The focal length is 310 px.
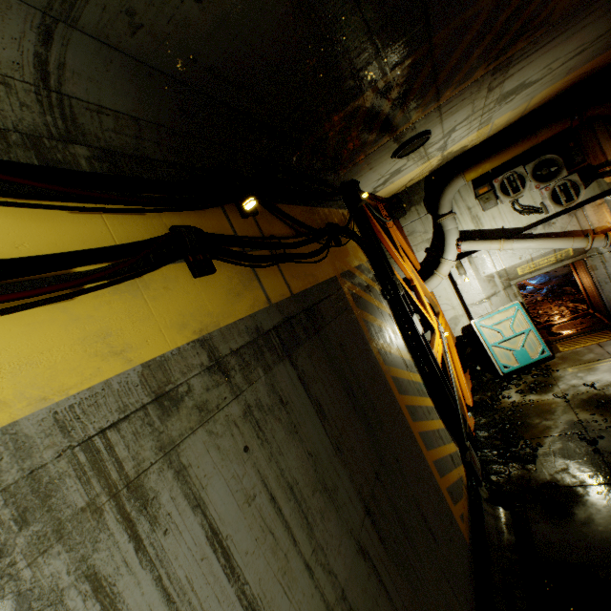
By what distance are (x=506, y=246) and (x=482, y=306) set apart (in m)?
2.10

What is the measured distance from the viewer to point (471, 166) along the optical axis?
9484 mm

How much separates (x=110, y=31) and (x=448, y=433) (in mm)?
6903

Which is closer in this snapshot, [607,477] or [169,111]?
[169,111]

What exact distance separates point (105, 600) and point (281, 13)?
134 inches

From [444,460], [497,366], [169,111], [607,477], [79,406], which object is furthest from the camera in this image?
[497,366]

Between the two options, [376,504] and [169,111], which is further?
[376,504]

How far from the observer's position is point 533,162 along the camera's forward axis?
8.87 metres

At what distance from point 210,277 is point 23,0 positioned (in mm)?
1635

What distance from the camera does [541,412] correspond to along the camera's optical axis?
773 centimetres

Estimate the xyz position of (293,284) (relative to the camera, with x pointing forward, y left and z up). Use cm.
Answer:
(330, 13, 22)

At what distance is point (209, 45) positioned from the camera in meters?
2.11

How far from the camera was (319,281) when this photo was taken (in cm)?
385

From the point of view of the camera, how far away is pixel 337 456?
9.05ft

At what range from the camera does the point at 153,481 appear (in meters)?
1.49

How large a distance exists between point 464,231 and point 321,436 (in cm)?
1023

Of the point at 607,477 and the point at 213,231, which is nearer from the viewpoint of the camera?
the point at 213,231

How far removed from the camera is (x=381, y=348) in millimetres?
4695

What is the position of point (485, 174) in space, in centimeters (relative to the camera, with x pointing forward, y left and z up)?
(992, -584, 426)

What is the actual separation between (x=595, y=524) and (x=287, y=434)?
592 cm

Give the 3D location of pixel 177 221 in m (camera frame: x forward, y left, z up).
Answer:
(2.28, 0.96, 0.63)

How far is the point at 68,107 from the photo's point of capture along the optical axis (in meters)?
1.83

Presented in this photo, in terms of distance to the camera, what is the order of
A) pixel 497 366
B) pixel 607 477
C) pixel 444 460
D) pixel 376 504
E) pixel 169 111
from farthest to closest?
1. pixel 497 366
2. pixel 607 477
3. pixel 444 460
4. pixel 376 504
5. pixel 169 111
